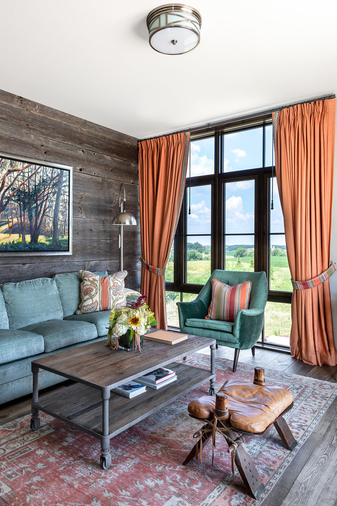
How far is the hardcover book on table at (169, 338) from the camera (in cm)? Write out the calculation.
Edges: (144, 337), (188, 335)
Actual size ≈ 33.8 cm
Size in pixels = √((188 - 144)² + (337 - 335)²) = 44 px
Focal length ≈ 350 px
Depth = focal length · actual size / size in pixels = 350 · 33.8 / 44 = 268.9 cm
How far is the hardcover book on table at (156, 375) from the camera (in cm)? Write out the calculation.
Edges: (139, 382), (170, 369)
Actual size ≈ 23.1 cm
Size in pixels = √((170 - 139)² + (382 - 369)²) = 34 px
Depth = focal length · actual size / size in pixels = 350 · 23.1 / 34 = 237.8 cm
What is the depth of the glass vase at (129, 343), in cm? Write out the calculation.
Edges: (118, 340), (143, 340)
Actual size ≈ 17.2 cm
Size in pixels = 143 - 118 = 25 px
Depth = focal length · actual size / size in pixels = 350 · 17.2 / 25 = 240.8 cm
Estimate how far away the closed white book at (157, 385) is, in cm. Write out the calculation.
Edges: (136, 382), (177, 378)
Actual size ≈ 27.5 cm
Size in pixels = √((177 - 136)² + (382 - 378)²) = 41 px
Depth = focal length · actual size / size in pixels = 350 · 27.5 / 41 = 234.8 cm
